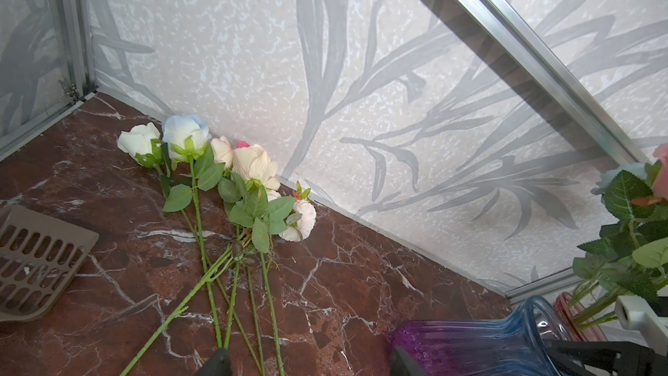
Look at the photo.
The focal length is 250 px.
(1) Which way should a virtual pan shift the view, left or right, so that the brown scoop at column 16, row 263 drifts toward the centre?
Solution: left
(2) Moving the brown scoop at column 16, row 263 away from the photo's centre by pulling: which side is the puller on, left or right?
Solution: left
